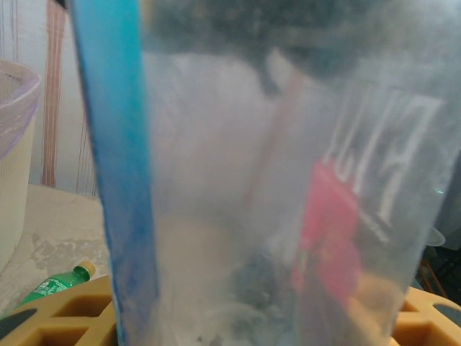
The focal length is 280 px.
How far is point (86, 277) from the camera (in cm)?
45.5
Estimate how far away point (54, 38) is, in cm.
58.5
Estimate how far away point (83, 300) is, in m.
0.070
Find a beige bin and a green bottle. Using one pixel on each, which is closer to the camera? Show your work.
Beige bin: pixel (26, 91), depth ≈ 35.8 cm
Green bottle: pixel (58, 282), depth ≈ 40.4 cm
Depths: 35.8 < 40.4
Closer to the camera: beige bin
